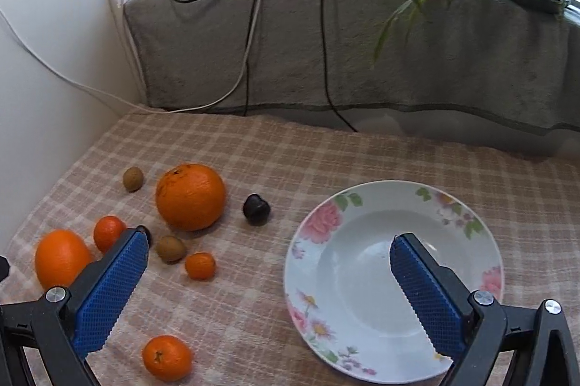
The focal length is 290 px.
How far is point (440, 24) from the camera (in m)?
0.269
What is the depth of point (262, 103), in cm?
43.4
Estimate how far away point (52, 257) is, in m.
0.201
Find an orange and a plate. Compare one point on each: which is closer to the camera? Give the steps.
Orange: pixel (192, 192), depth ~ 26.4 cm
Plate: pixel (348, 306), depth ~ 20.0 cm
Compare the depths: 20.0 < 26.4
Answer: plate
